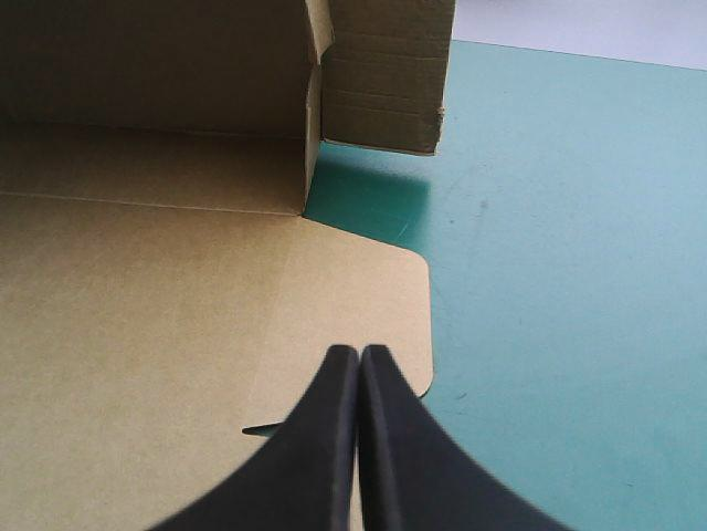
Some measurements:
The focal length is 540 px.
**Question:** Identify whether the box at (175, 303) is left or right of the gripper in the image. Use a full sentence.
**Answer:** The box lies to the gripper's left.

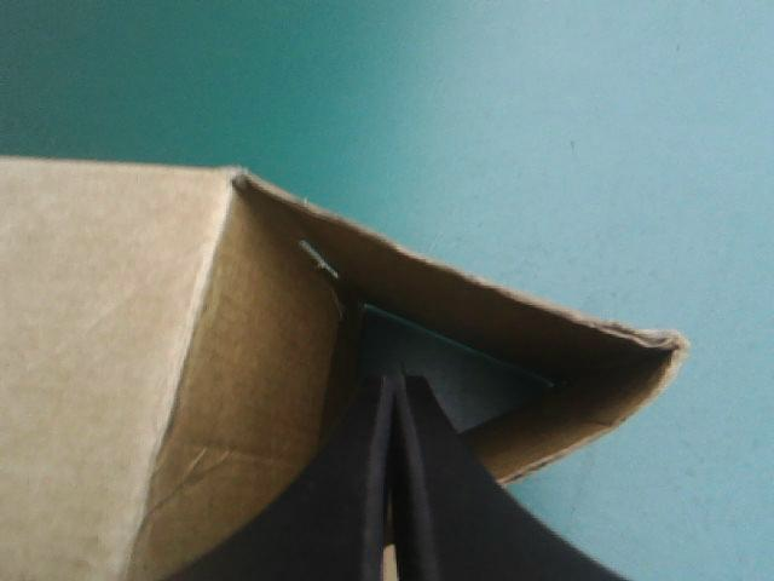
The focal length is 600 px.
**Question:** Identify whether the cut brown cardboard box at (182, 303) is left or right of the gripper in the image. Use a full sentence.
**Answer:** The cut brown cardboard box lies to the gripper's left.

